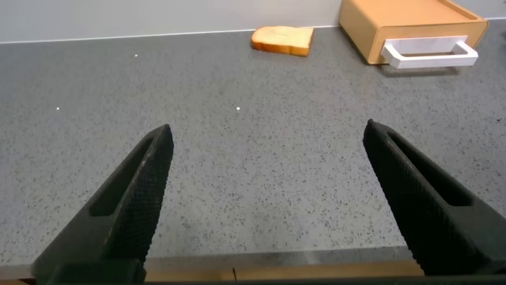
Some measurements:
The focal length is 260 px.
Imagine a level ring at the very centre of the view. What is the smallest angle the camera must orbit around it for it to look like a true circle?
Roughly 41 deg.
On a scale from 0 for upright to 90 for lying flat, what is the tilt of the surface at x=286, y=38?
Roughly 88 deg.
